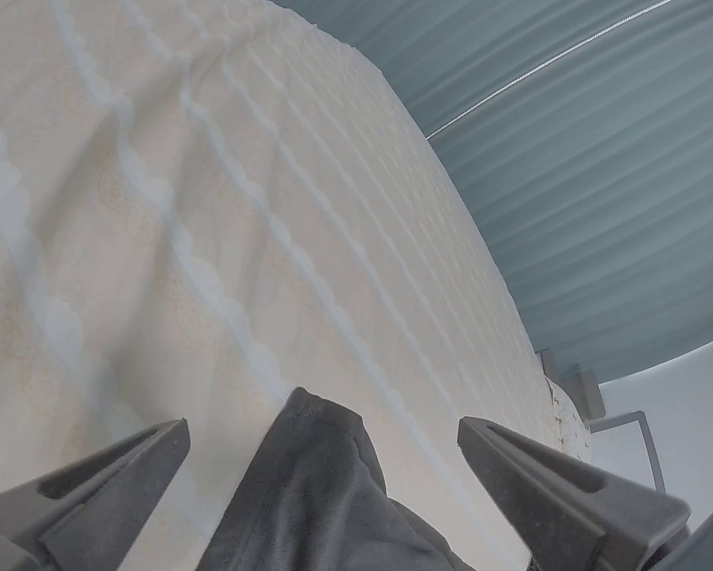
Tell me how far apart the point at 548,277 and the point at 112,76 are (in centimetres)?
166.9

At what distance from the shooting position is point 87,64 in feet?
0.342

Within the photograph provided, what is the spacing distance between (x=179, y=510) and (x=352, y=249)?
0.767ft

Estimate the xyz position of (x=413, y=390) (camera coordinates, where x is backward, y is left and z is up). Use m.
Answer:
(-0.272, -0.056, -0.099)

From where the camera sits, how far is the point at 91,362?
0.083 metres

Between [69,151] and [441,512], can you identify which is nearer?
[69,151]

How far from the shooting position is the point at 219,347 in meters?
0.134

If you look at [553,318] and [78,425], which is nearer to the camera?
[78,425]

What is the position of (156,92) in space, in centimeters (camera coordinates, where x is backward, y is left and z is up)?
(-14.4, 12.9, 12.9)

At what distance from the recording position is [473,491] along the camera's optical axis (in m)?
0.303

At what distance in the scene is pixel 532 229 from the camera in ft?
4.226

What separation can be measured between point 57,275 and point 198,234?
0.076 metres

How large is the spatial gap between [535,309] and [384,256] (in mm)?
1475

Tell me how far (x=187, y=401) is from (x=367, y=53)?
60.74 inches

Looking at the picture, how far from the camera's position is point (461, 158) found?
1262 mm

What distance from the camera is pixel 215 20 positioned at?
0.231 metres

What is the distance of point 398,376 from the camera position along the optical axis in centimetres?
25.9

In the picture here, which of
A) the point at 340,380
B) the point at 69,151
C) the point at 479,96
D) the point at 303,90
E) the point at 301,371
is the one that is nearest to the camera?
the point at 69,151

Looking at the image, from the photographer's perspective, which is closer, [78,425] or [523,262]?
[78,425]

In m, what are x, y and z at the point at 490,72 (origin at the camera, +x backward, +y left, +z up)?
(-1.033, -0.592, 0.890)

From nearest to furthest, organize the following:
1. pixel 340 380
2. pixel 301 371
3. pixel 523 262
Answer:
pixel 301 371 < pixel 340 380 < pixel 523 262

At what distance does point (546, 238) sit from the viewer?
4.203 feet

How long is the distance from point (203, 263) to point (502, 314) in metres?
0.848
